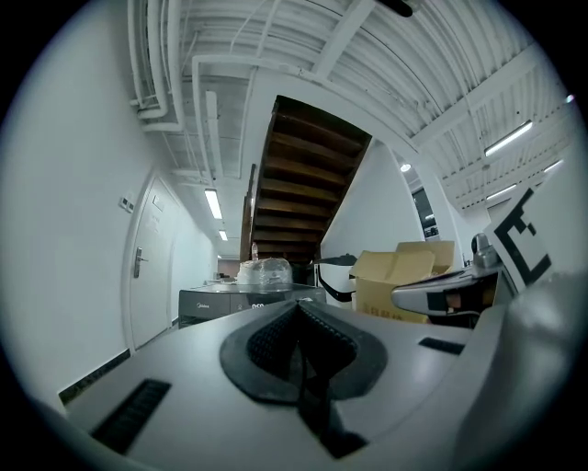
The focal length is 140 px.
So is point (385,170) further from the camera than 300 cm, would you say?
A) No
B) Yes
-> A
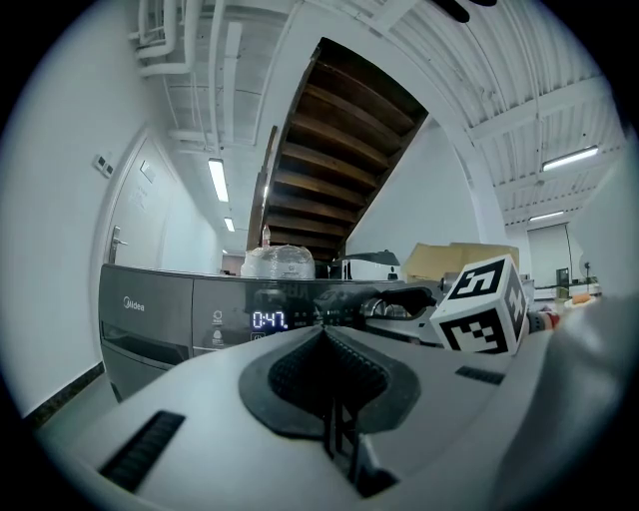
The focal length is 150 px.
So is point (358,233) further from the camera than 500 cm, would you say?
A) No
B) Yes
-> A
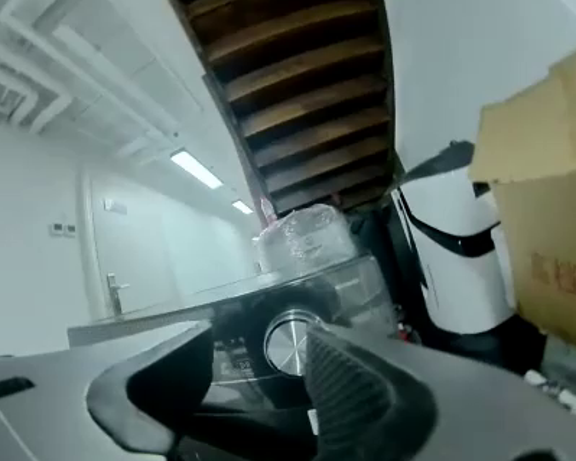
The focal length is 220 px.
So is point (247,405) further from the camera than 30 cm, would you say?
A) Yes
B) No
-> B
